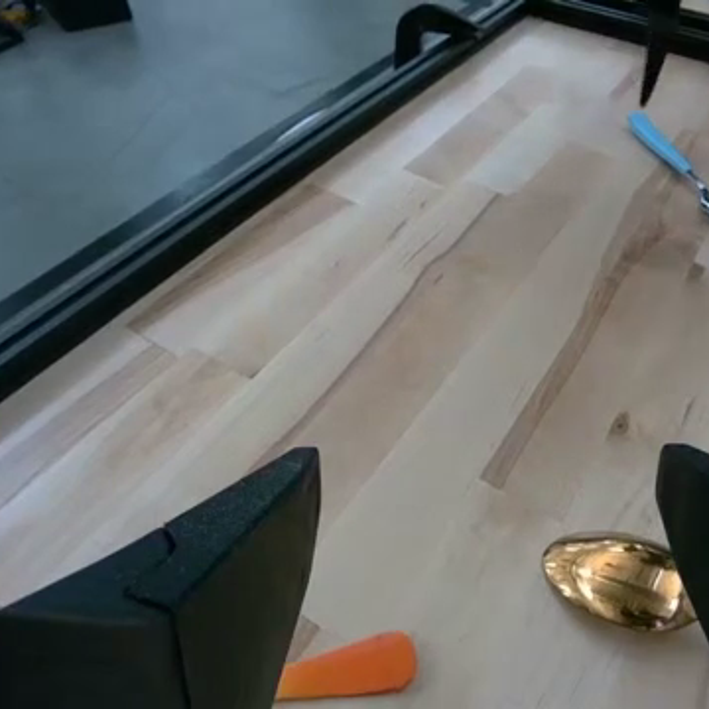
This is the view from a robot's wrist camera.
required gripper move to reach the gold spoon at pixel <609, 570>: 65 mm to the right, 121 mm down and 129 mm forward
